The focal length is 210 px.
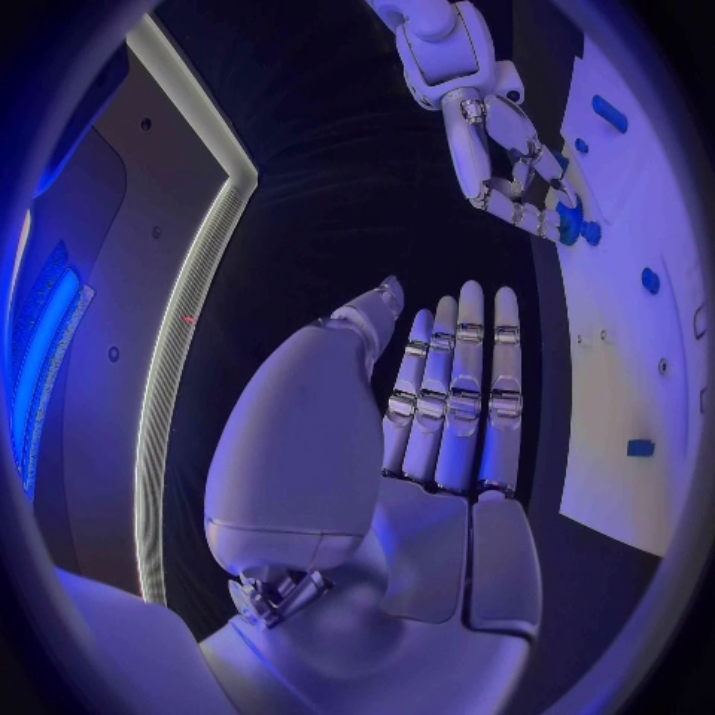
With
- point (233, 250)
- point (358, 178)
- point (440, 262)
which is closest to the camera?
point (440, 262)

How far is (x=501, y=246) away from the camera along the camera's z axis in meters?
0.566

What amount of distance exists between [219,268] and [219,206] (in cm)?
40.0

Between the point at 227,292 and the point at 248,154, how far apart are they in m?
1.168

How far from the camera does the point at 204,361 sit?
0.958 m

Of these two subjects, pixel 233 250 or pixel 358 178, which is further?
pixel 233 250

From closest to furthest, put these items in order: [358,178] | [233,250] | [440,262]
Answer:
1. [440,262]
2. [358,178]
3. [233,250]

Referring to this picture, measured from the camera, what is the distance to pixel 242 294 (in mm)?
977

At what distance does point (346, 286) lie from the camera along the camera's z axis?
2.463ft

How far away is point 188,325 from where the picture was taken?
1.003m

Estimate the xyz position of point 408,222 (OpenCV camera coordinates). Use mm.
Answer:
(191, -421, 715)

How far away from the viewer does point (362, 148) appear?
907 mm

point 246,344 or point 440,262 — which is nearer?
point 440,262

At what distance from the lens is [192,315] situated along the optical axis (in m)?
1.026

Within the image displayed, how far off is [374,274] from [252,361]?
599mm

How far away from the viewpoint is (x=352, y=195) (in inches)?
33.52

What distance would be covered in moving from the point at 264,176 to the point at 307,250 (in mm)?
1047

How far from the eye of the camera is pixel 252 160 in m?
1.321

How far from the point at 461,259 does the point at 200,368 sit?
4.387 ft

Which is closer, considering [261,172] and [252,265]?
[252,265]

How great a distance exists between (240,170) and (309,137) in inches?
25.84

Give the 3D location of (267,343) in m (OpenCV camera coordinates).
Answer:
(-0.397, -0.051, 0.828)

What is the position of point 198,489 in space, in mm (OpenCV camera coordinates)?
(-805, 528, 749)
